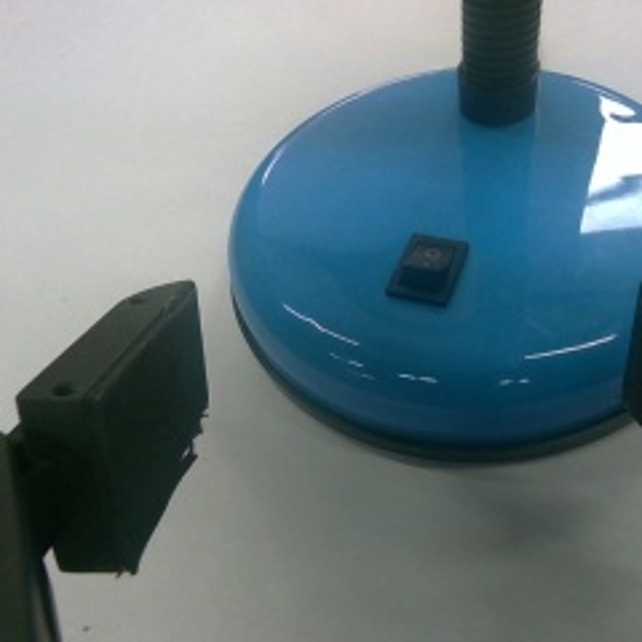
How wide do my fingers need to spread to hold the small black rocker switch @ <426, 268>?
0.014m.
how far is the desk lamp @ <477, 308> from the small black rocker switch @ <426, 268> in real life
0.016m.
